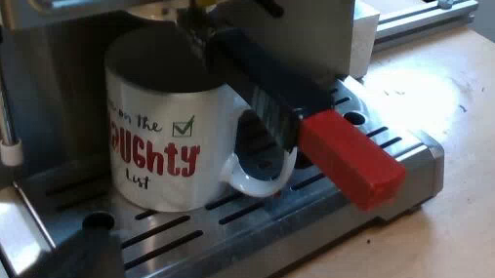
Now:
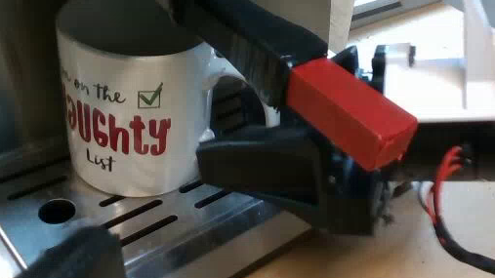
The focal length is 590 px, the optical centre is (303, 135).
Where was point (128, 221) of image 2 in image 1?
[159, 234]
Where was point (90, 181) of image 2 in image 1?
[128, 197]
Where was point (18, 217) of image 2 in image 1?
[64, 226]
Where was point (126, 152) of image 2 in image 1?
[160, 173]
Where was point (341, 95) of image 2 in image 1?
[342, 145]
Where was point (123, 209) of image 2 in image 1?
[156, 222]
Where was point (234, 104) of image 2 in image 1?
[262, 127]
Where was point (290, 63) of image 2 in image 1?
[301, 116]
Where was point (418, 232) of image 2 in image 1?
[424, 251]
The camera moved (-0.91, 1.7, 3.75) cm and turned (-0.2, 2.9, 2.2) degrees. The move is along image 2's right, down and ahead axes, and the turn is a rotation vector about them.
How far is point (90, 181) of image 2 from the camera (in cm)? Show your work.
Match in image 1: (128, 197)
Lens distortion: small
Corrected for the turn = (128, 197) rotated by (0.2, -2.9, -2.2) degrees = (98, 203)
Shift in y = 203 - 181 = 22 px
Pixels from centre = 203 - 135 = 68 px
Depth = (focal length * move down - pixels from centre * move ahead) / shift = (590 * 1.7 - 68 * 3.75) / 22 = (1003 - 255) / 22 = 748 / 22 = 34.0 cm
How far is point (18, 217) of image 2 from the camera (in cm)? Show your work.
Match in image 1: (64, 226)
Lens distortion: small
Corrected for the turn = (64, 226) rotated by (0.2, -2.9, -2.2) degrees = (32, 236)
Shift in y = 236 - 217 = 19 px
Pixels from centre = 236 - 135 = 101 px
Depth = (focal length * move down - pixels from centre * move ahead) / shift = (590 * 1.7 - 101 * 3.75) / 19 = (1003 - 378.75) / 19 = 624.25 / 19 = 32.9 cm
